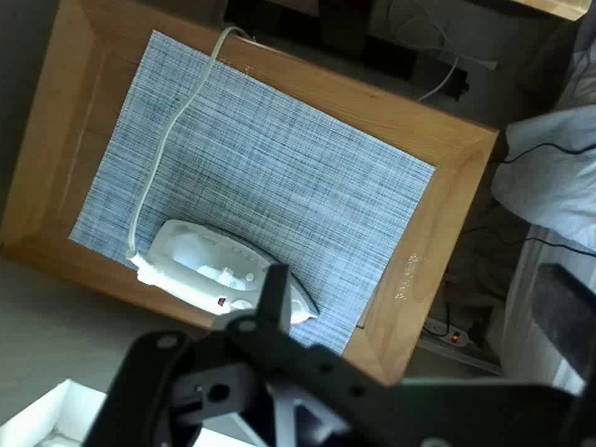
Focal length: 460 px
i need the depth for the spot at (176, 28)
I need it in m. Roughly 0.658 metres.
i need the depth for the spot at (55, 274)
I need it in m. Roughly 0.715 metres.
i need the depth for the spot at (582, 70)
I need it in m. Roughly 0.834 metres.
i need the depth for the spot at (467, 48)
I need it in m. Roughly 1.212 metres.
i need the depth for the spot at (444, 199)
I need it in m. Roughly 0.650 metres.
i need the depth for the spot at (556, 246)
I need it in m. Roughly 0.791 metres.
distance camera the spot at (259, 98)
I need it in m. The spot at (259, 98) sits about 0.660 metres away.
